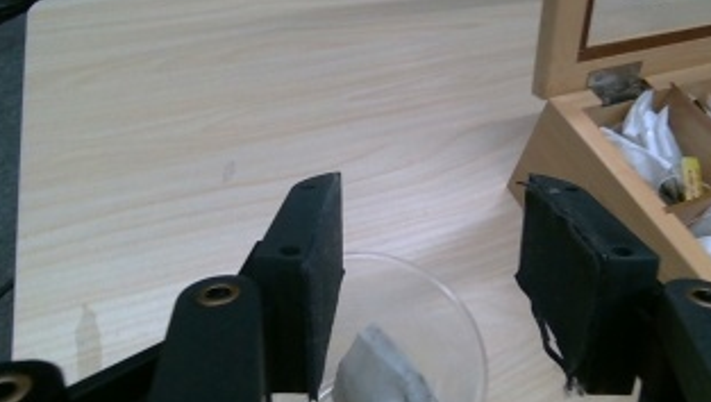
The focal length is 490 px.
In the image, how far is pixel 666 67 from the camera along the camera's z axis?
269 millimetres

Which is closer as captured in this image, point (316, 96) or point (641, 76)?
point (641, 76)

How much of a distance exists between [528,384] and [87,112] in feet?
1.020

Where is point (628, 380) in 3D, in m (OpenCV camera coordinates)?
(0.044, 0.029, 0.077)

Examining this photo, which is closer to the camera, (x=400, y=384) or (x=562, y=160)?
(x=400, y=384)

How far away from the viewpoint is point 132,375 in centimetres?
6.8

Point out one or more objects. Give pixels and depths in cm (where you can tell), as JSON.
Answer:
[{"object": "glass cup", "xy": [416, 357]}, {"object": "grey tea bag", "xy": [385, 389], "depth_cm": 18.2}]

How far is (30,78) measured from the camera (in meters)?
0.348

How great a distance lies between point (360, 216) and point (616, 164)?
14.0cm

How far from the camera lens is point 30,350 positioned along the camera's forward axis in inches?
9.35

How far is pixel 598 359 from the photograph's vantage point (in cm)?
7.6

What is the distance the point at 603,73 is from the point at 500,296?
0.437 ft

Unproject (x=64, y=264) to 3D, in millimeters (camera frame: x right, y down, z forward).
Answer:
(-149, 33, 265)

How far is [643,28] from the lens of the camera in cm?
26.1

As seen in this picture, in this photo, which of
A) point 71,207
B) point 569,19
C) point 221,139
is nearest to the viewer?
point 569,19

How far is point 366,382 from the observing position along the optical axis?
7.29 inches

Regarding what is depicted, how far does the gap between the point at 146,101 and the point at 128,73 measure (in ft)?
0.109

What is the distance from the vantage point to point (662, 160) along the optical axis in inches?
8.81
